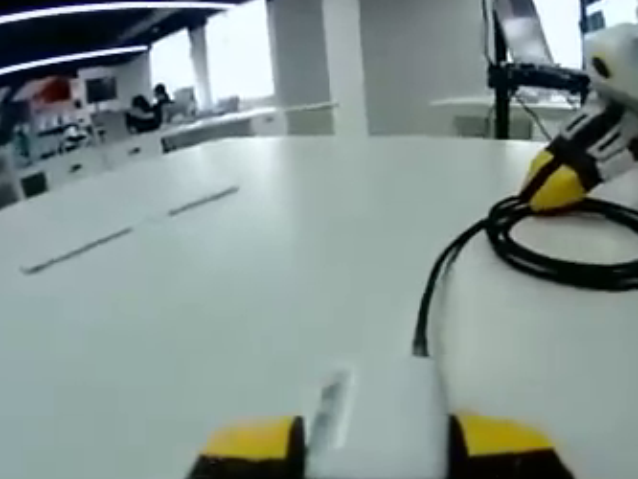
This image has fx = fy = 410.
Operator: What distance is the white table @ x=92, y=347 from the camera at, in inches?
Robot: about 7.9 inches
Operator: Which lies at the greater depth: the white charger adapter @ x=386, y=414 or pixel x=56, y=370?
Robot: pixel x=56, y=370
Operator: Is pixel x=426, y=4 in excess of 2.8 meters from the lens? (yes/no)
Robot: yes
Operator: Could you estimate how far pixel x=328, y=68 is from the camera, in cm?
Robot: about 409.2 centimeters
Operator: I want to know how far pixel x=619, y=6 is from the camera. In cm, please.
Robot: about 276.1 centimeters
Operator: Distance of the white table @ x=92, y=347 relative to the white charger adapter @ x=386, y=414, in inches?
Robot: about 7.3 inches
